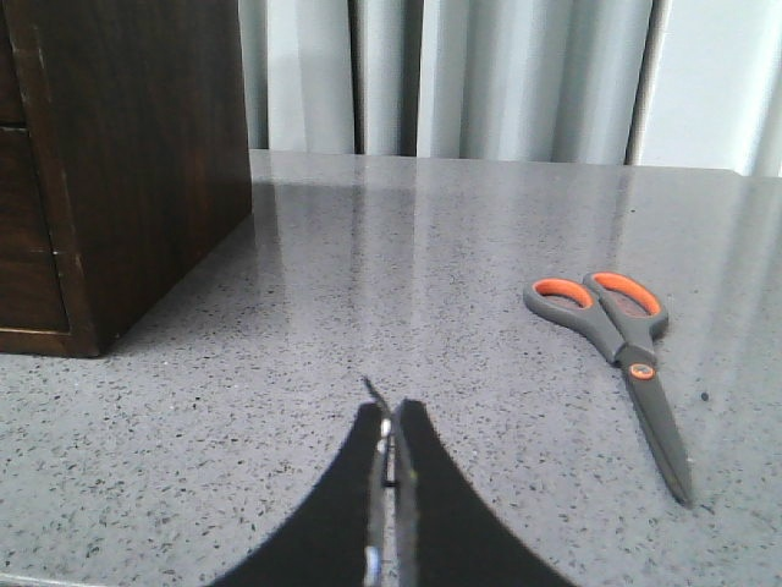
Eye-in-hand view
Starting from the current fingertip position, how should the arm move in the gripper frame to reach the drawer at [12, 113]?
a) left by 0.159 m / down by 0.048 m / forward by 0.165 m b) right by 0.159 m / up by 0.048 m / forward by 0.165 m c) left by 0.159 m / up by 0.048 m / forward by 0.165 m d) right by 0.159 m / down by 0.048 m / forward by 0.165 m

c

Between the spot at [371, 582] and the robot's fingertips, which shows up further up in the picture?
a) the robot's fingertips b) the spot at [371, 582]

a

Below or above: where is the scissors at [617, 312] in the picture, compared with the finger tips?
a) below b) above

b

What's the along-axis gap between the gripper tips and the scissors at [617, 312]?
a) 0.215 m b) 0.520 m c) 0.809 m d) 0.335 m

a

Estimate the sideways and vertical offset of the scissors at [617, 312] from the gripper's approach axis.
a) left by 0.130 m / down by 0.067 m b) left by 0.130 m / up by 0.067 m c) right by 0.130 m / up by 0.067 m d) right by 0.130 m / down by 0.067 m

d

